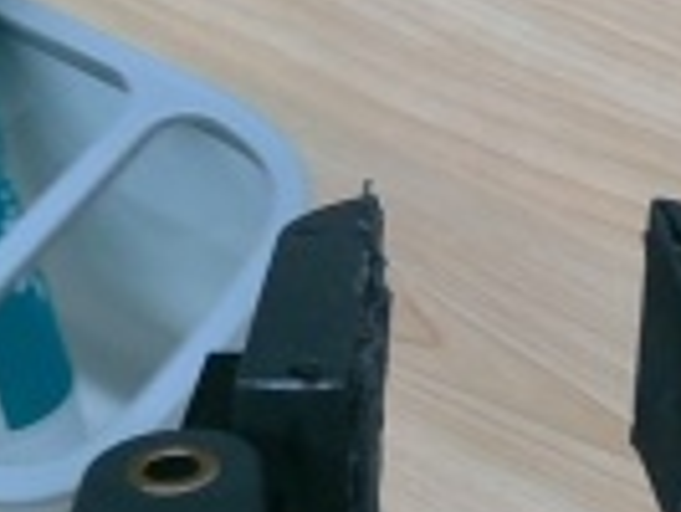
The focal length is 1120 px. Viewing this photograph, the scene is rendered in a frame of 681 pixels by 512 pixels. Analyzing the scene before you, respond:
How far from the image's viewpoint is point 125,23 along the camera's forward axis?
0.362 metres

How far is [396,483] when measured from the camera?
0.272m

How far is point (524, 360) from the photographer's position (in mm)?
291

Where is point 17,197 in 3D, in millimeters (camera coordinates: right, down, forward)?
(-63, -12, 226)

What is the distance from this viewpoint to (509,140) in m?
0.334

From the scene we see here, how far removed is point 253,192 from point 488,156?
15.6 cm

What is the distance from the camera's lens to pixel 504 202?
321 mm

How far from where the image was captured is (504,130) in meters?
0.336

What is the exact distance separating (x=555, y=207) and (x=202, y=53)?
4.80 inches

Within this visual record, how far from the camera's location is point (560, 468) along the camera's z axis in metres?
0.274

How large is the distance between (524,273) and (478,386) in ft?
0.125

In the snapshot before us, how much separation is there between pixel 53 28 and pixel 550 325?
15.6 centimetres

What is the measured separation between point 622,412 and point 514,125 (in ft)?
0.325

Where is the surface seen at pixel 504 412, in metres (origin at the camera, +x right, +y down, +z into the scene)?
(0.042, 0.040, 0.282)

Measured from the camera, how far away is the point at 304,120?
33.9cm

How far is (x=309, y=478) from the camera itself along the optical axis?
7.4 centimetres

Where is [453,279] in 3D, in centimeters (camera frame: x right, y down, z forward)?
(3.2, 0.6, 30.5)
